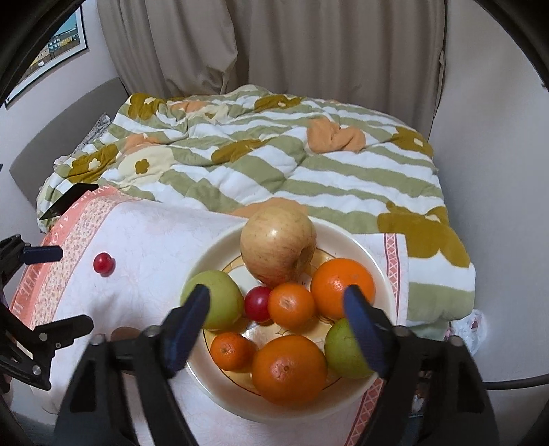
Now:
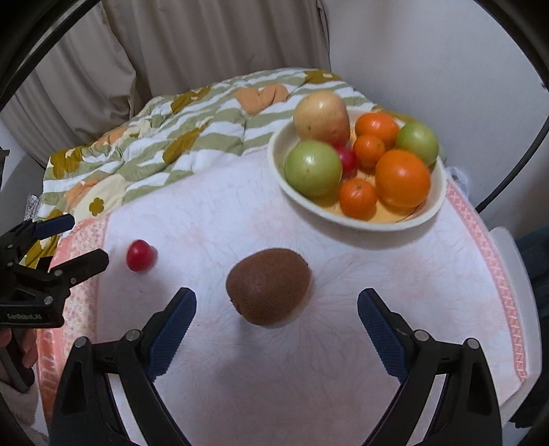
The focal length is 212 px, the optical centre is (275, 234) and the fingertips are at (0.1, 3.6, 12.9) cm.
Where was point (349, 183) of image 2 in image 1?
[226, 338]
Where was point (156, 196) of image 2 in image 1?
[140, 219]
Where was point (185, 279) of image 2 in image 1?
[113, 300]
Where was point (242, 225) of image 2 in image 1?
[160, 296]
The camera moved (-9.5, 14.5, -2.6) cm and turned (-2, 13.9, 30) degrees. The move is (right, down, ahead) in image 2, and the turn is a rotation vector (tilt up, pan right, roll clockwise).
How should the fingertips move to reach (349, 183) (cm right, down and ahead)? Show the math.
Match in image 1: (226, 338)
Lens distortion: too large to triangulate
Estimated depth ≈ 17.4 cm
Right of the camera ≈ 6.6 cm
Down from the camera ≈ -4.5 cm
Offset = (right, down, depth) − fingertips = (6.6, -4.5, 17.4) − (0.1, 3.6, 12.9) = (6.5, -8.1, 4.5) cm
Between the fingers? no
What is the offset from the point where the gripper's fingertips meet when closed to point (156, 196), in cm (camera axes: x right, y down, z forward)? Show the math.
Match in image 1: (140, 219)
Lens distortion: too large to triangulate
Estimated depth ≈ 25.4 cm
Right of the camera ≈ -16.2 cm
Down from the camera ≈ -5.2 cm
Offset = (right, down, depth) − fingertips = (-16.2, -5.2, 25.4) − (0.1, 3.6, 12.9) = (-16.3, -8.8, 12.5) cm
Between the fingers? no
